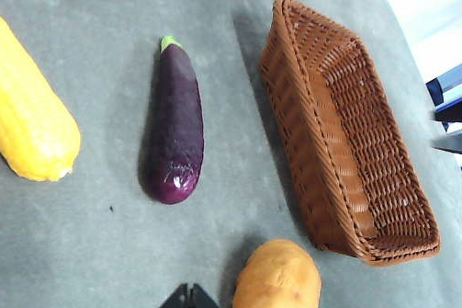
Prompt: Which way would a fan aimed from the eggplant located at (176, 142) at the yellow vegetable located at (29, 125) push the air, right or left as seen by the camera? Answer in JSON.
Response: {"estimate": "left"}

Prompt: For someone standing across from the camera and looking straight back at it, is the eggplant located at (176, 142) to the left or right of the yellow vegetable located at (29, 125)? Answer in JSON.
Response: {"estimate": "left"}

